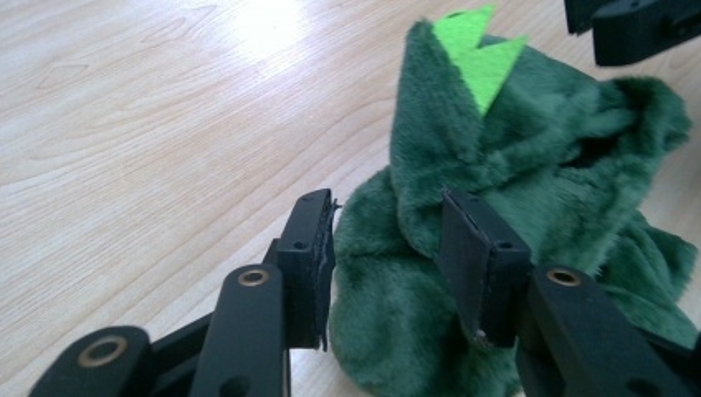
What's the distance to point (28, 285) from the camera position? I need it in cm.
16.8 cm.

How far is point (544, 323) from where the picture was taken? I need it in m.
Its depth is about 0.061 m.

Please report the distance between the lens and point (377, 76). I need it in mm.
About 243 mm from the camera.

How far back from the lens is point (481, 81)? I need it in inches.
4.9 in, roughly.

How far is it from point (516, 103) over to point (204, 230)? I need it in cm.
The distance is about 15.6 cm.

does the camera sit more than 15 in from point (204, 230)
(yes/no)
no

